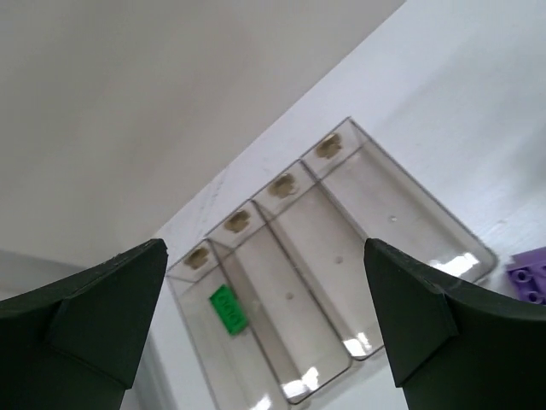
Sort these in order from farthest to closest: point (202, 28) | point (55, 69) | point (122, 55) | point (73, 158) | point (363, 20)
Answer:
point (363, 20), point (73, 158), point (202, 28), point (122, 55), point (55, 69)

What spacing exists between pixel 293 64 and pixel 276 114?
0.270 ft

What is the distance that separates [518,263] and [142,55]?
417 millimetres

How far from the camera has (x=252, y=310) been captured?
1.435 ft

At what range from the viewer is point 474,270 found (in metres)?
0.345

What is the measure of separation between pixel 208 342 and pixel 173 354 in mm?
66

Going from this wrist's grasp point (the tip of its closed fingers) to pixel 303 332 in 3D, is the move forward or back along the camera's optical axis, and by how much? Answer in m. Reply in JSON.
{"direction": "forward", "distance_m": 0.252}

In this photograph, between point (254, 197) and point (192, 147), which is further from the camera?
point (192, 147)

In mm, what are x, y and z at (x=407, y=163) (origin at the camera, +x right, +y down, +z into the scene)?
(166, -58, 419)

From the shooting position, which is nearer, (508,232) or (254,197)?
(508,232)

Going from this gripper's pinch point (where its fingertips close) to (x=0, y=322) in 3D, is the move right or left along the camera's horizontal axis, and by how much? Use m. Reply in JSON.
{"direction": "left", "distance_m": 0.046}

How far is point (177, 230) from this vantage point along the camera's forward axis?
1.823ft

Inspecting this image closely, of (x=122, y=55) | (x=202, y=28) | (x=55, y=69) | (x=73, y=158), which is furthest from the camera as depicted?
(x=73, y=158)

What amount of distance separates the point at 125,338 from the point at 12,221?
423 mm

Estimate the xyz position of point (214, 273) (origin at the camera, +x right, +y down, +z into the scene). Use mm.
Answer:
(-89, 94, 489)

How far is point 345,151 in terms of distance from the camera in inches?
17.62

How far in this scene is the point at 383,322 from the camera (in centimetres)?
12.5

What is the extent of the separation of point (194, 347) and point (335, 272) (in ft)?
0.741

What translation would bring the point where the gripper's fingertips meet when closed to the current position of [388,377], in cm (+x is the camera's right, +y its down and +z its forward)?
(12.4, 15.9, 19.7)

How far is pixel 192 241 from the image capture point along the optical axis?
0.532 metres

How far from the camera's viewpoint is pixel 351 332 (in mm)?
377

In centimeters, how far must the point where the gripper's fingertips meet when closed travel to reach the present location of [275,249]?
31.2

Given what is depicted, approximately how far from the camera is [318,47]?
0.483m

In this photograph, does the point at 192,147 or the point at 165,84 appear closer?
the point at 165,84

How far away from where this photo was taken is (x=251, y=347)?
16.74 inches

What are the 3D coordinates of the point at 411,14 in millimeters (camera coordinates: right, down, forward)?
(204, -292, 495)

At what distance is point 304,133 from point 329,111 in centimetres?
4.9
